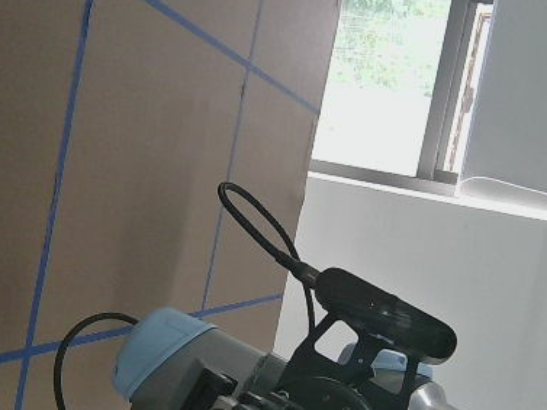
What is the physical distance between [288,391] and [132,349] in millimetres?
197

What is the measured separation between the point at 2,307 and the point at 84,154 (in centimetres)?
18.0

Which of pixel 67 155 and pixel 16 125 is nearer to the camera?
pixel 16 125

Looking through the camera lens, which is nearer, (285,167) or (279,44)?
(279,44)

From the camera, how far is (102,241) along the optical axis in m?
0.790

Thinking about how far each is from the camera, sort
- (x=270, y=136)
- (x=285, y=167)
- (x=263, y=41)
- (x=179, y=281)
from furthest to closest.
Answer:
(x=285, y=167), (x=270, y=136), (x=263, y=41), (x=179, y=281)

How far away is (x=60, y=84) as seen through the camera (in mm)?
680

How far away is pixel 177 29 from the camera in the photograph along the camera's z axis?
2.815 feet

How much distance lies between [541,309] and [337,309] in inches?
78.74

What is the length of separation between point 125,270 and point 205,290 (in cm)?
24.3

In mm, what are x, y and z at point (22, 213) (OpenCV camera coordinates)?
(-239, 9, 662)

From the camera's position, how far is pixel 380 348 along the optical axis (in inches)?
15.44

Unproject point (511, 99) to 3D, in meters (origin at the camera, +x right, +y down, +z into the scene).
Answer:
(0.808, -0.360, 2.271)

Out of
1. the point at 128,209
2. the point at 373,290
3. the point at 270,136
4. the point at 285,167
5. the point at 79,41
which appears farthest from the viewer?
the point at 285,167

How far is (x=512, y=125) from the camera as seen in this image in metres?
2.266

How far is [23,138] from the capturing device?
64.6 centimetres

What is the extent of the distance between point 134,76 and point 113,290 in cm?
25.7

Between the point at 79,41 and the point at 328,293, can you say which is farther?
the point at 79,41

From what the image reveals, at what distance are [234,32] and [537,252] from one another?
1.572 m

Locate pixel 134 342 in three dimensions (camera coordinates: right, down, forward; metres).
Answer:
(-0.109, 0.108, 0.528)

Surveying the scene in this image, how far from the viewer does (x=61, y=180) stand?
0.706 m

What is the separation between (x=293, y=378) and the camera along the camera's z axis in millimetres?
386

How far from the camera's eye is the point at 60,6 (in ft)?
2.170
